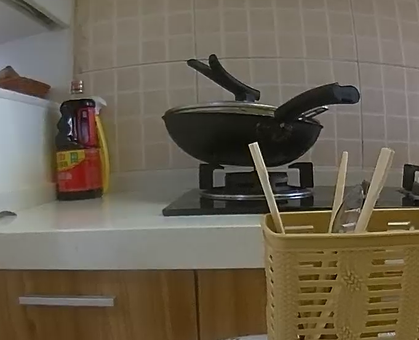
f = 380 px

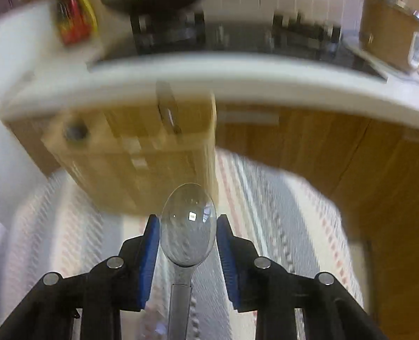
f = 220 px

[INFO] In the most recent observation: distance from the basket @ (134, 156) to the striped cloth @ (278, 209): 20 cm
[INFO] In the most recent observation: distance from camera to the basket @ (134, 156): 19 cm
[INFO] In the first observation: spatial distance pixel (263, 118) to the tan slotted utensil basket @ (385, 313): 43 cm
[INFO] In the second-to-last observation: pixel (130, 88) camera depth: 103 cm
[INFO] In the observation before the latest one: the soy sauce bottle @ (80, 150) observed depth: 84 cm
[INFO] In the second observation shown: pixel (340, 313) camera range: 5 cm
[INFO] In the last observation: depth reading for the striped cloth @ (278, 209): 28 cm
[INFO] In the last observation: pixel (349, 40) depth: 57 cm
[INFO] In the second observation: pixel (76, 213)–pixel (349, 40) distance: 96 cm
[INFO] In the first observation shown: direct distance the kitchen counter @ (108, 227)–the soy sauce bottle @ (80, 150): 45 cm
